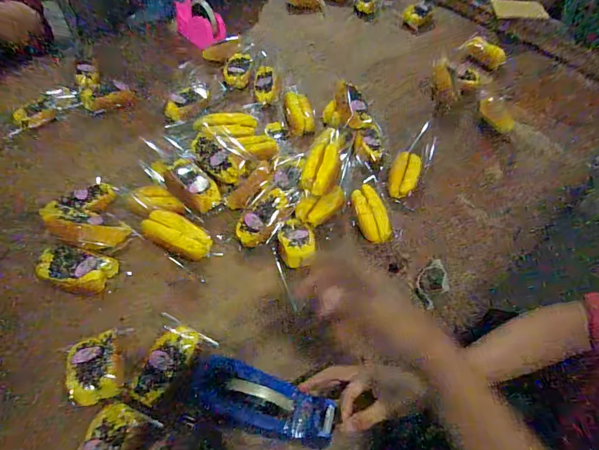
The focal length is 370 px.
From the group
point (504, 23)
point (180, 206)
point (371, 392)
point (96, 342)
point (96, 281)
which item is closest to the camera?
point (371, 392)

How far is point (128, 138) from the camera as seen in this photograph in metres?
0.93

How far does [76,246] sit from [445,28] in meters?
1.28

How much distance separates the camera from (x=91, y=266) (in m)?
0.64

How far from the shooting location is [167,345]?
0.56 m

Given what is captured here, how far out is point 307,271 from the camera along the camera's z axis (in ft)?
2.20

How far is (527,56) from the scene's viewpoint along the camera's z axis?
1.22 meters

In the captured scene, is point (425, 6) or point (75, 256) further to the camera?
point (425, 6)

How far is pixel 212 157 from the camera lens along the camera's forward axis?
0.75m

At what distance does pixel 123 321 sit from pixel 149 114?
560mm

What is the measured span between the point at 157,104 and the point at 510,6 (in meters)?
1.16

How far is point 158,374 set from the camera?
54.3 centimetres

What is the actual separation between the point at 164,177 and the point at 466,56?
948 millimetres

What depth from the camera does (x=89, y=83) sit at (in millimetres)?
892

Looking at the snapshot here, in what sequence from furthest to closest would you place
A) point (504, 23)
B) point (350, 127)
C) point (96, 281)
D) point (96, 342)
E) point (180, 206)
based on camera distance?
1. point (504, 23)
2. point (350, 127)
3. point (180, 206)
4. point (96, 281)
5. point (96, 342)

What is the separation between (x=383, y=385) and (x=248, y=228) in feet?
1.18

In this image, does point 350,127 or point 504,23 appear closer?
point 350,127

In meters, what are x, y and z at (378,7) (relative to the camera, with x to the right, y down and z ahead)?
(0.277, -0.765, 1.320)

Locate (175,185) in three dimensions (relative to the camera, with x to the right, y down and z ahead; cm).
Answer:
(-23.9, -7.6, 72.1)

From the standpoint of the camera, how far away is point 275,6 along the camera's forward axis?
4.378 ft

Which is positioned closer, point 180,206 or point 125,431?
point 125,431

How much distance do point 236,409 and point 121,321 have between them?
0.858 ft

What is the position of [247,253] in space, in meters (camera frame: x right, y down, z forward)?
(-0.097, 0.053, 0.701)
